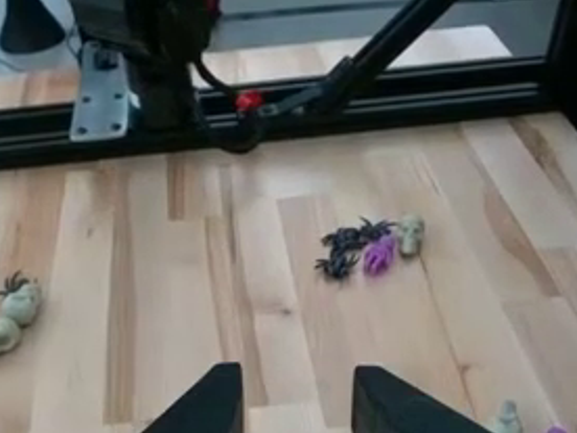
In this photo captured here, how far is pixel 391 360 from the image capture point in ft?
1.391

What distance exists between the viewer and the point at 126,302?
1.521 feet

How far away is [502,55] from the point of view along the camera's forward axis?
70.7 cm

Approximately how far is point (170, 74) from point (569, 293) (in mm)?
351

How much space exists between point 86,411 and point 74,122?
11.64 inches

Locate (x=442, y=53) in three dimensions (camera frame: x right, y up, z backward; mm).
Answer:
(154, 164, -716)

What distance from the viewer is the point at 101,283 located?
47.7 centimetres

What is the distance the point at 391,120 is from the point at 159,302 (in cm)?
27.8

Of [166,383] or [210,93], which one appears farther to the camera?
[210,93]

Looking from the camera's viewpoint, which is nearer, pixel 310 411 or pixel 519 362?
pixel 310 411

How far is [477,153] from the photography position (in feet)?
1.948

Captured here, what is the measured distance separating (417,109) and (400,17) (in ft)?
0.282

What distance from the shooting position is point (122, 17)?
20.06 inches

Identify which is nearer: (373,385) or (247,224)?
(373,385)

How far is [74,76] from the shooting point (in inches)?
27.57

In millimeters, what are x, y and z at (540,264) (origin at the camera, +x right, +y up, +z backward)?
(176, -35, -489)

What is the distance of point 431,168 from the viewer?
57.9 cm

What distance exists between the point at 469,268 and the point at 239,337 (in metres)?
0.171

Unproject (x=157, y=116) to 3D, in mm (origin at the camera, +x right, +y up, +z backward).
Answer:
(-115, 86, -592)

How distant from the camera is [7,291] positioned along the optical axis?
0.467 m

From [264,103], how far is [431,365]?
0.302m

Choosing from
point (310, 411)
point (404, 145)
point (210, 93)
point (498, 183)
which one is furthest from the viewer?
point (210, 93)

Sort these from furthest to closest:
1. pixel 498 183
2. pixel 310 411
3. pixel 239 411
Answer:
pixel 498 183 → pixel 310 411 → pixel 239 411
